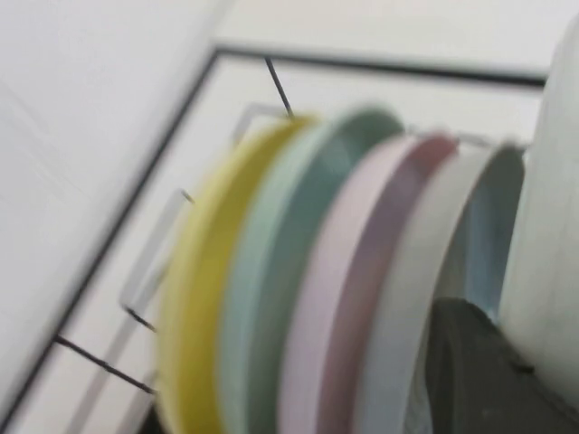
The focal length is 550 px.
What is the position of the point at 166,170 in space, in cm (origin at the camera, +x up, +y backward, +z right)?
(5.6, -57.3, -12.3)

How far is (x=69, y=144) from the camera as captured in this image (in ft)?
1.823

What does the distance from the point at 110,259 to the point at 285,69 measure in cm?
26.5

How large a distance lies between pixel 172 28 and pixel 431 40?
28.8 centimetres

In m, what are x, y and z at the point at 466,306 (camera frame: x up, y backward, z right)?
(-0.016, -0.108, 0.036)

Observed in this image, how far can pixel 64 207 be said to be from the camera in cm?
56.7

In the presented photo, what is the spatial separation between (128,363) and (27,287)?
0.165 meters

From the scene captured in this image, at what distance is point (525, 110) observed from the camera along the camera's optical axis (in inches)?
17.06

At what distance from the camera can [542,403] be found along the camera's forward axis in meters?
0.073

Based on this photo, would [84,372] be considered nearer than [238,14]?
Yes

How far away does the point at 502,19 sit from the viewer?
1.618ft

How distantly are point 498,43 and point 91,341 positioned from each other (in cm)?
44.2

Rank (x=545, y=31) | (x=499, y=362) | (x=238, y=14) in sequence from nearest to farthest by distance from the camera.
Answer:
(x=499, y=362), (x=545, y=31), (x=238, y=14)

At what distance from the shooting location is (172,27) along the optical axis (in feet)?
2.038

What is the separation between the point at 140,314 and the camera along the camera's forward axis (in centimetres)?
48.6

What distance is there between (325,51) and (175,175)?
20.1cm

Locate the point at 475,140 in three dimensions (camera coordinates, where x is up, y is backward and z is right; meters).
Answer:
(0.066, -0.437, 0.152)

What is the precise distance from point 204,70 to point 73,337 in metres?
0.328

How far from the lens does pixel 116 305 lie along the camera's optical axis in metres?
0.504

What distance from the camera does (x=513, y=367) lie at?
8.4 cm

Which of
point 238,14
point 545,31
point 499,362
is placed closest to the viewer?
point 499,362

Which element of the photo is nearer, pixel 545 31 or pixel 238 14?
pixel 545 31
